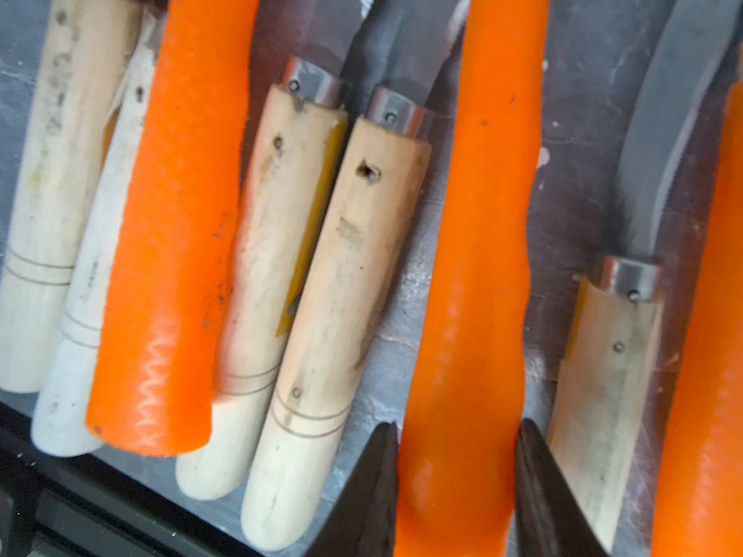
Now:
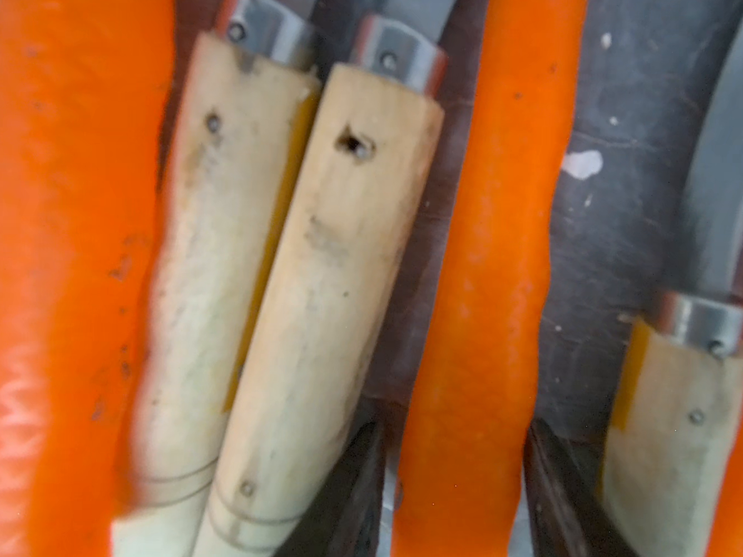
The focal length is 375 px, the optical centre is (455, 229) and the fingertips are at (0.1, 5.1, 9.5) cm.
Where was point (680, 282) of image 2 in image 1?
[614, 248]
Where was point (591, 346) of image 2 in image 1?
[551, 300]
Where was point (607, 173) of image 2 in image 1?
[553, 164]
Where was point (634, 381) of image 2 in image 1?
[577, 324]
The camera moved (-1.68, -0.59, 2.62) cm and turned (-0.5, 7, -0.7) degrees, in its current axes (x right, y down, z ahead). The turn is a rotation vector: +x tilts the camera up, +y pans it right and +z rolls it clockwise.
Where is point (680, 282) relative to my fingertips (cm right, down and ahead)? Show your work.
In image 1: (614, 248)
Lens distortion: small
With the camera's turn undone = (614, 248) rotated by (0.5, -7, 0.7) degrees = (562, 246)
Shift in x = 562 - 680 = -118 px
Pixels from centre = 562 - 455 = 107 px
Depth = (focal length × move right - pixels from centre × move ahead) / shift = (375 × (-1.68) - 107 × 2.62) / (-118) = (-630 - 280.34) / (-118) = -910.34 / (-118) = 7.7 cm
Right of the camera = (x - centre x) × depth / focal length = (680 - 455) × 7.7 / 375 = 4.6 cm
Down from the camera = (y - centre y) × depth / focal length = (282 - 229) × 7.7 / 375 = 1.1 cm
Offset = (right, down, depth) - fingertips = (4.6, 1.1, 7.7) - (0.1, 5.1, 9.5) = (4.5, -4.0, -1.8) cm
Would the fingertips close on that exact spot? no
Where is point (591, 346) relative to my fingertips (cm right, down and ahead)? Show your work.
In image 1: (551, 300)
Lens distortion: small
With the camera's turn undone = (551, 300) rotated by (0.5, -7, 0.7) degrees = (502, 296)
Shift in x = 502 - 591 = -89 px
Pixels from centre = 502 - 455 = 47 px
Depth = (focal length × move right - pixels from centre × move ahead) / shift = (375 × (-1.68) - 47 × 2.62) / (-89) = (-630 - 123.14) / (-89) = -753.14 / (-89) = 8.5 cm
Right of the camera = (x - centre x) × depth / focal length = (591 - 455) × 8.5 / 375 = 3.1 cm
Down from the camera = (y - centre y) × depth / focal length = (346 - 229) × 8.5 / 375 = 2.7 cm
Offset = (right, down, depth) - fingertips = (3.1, 2.7, 8.5) - (0.1, 5.1, 9.5) = (3.0, -2.4, -1.0) cm
Would the fingertips close on that exact spot? no
